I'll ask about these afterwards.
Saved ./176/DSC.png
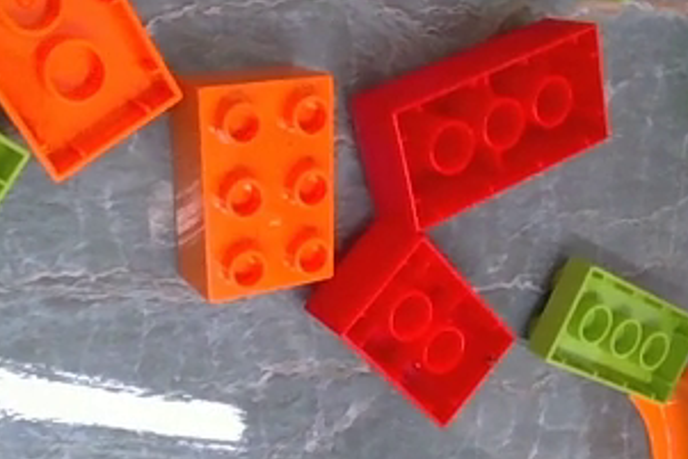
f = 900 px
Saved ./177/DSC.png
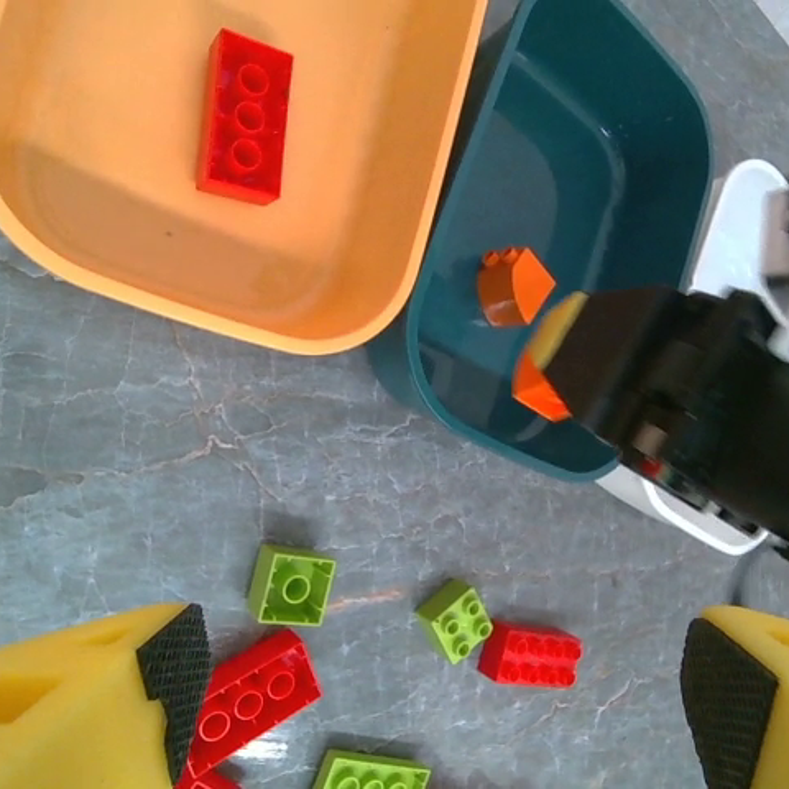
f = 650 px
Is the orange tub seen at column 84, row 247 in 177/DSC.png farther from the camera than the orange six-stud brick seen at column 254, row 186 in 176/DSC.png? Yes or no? Yes.
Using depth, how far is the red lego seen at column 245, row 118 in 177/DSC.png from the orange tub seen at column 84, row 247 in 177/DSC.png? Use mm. 85
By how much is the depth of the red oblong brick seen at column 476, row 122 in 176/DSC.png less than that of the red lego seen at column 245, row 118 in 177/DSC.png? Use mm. 56
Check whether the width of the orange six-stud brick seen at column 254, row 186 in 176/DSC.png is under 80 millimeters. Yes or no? Yes.
